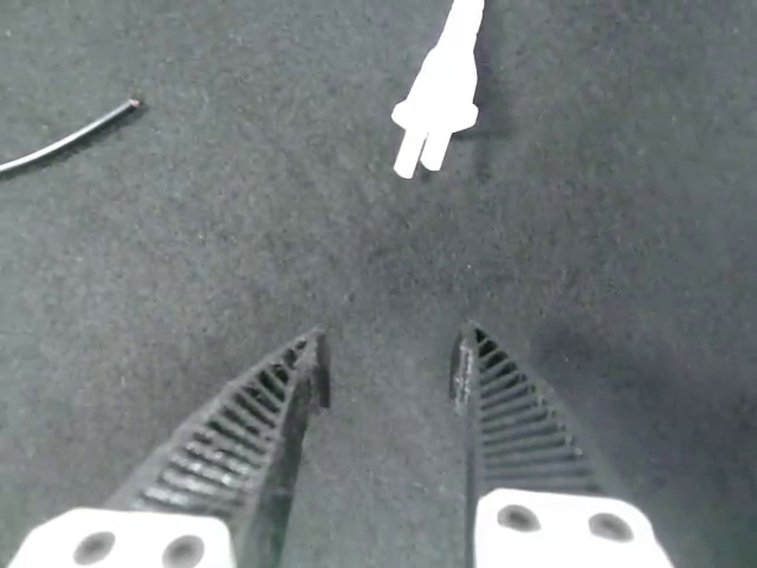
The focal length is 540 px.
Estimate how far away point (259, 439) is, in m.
0.093
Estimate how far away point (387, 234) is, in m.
0.153
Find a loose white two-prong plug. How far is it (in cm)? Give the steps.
Location: (438, 94)
Endpoints: (401, 176), (476, 39)
Apparent span = √((476 − 401)² + (176 − 39)²) = 156 px
Actual span ≈ 4.2 cm
Depth = focal length × actual span / apparent span = 540 × 4.2 / 156 = 14.5 cm
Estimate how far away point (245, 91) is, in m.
0.162
